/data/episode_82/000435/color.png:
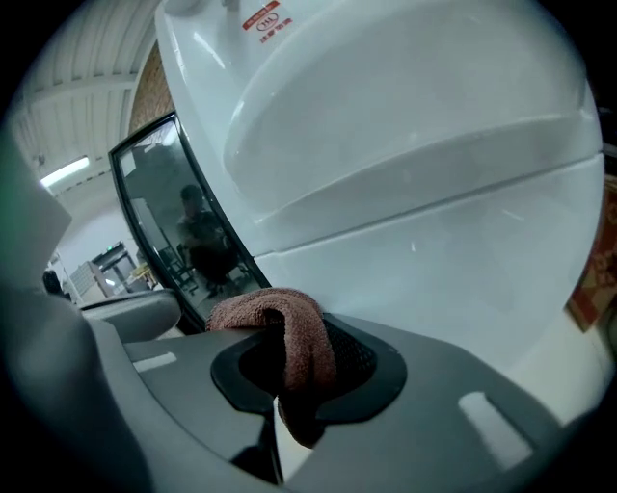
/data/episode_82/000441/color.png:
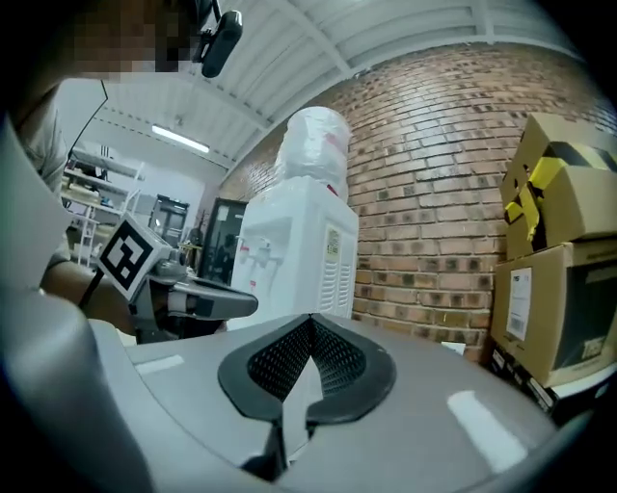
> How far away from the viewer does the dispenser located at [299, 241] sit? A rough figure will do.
The estimated depth of the dispenser located at [299, 241] from the camera is 11 in.
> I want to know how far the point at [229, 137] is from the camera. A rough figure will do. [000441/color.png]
The camera is separated from the point at [229, 137] by 90 in.
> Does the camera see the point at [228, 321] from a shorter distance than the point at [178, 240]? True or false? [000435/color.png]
true
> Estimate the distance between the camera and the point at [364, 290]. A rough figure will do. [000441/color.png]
Relative to the camera, the point at [364, 290] sits at a depth of 22 in.
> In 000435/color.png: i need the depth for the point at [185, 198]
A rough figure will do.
The depth of the point at [185, 198] is 17 in.
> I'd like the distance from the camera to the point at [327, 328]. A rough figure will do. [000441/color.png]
The point at [327, 328] has a depth from the camera of 3 in.
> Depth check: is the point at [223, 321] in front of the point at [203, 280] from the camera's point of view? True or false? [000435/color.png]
true
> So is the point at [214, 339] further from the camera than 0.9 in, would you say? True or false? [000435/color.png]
true
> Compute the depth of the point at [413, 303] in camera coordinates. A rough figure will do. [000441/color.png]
The point at [413, 303] appears at a camera distance of 17 in.
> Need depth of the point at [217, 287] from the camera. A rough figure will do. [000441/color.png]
The point at [217, 287] is at a depth of 7 in.
